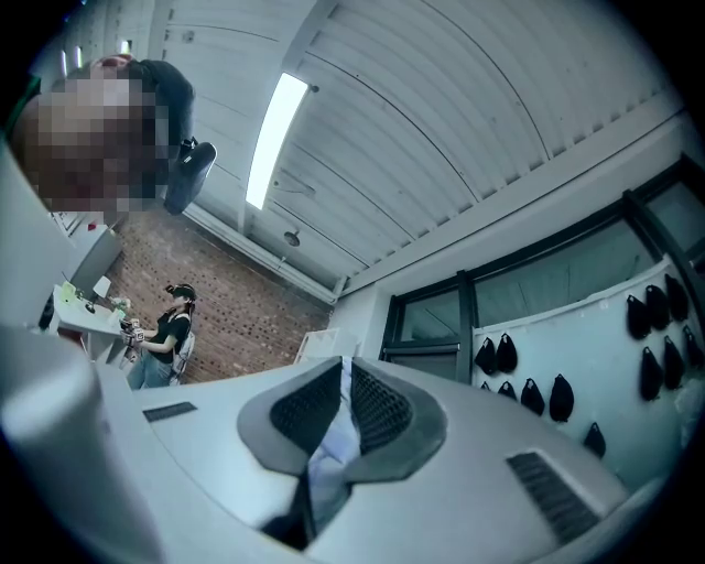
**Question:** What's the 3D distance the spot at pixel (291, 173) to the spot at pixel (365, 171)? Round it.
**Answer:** That's roughly 76 centimeters.

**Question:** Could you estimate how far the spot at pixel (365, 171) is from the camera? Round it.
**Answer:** Close to 131 centimeters.

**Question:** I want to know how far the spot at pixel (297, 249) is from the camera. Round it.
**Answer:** Approximately 251 centimeters.

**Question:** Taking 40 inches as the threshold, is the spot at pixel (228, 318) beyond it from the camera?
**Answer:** yes

